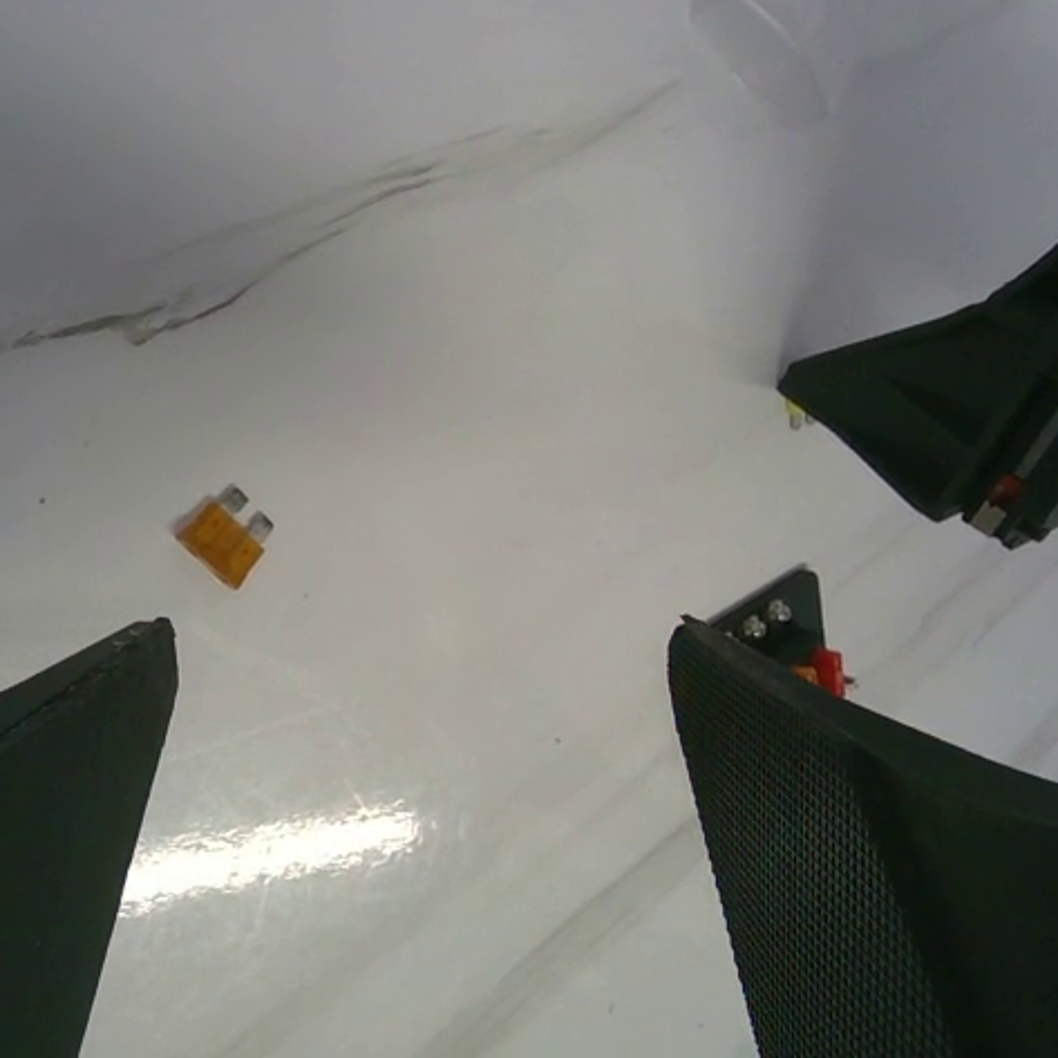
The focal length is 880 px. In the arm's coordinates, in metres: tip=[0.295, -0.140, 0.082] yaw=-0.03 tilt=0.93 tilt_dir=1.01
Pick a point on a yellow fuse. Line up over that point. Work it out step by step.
Yellow fuse: pixel (229, 549)
Going straight down, the gripper lands at: (221, 571)
Error right in the picture ≈ 0.003 m
Error up in the picture ≈ 0.006 m
Picture right, in the arm's axes = (cos(yaw), sin(yaw)) = (cos(-0.03), sin(-0.03)) = (1.000, -0.030)
Picture up, in the arm's axes = (-sin(yaw), cos(yaw)) = (0.030, 1.000)
Move = error right × picture right + error up × picture up = 0.003 × (1.000, -0.030) + 0.006 × (0.030, 1.000) = (0.003, 0.006) m
New position = tip + move = (0.295, -0.140) + (0.003, 0.006) = (0.298, -0.134) m
Length of the move = √(0.003² + 0.006²) = 0.007 m
Lined up before moving (within 0.02 m)? 0.007 < 0.02, so yes
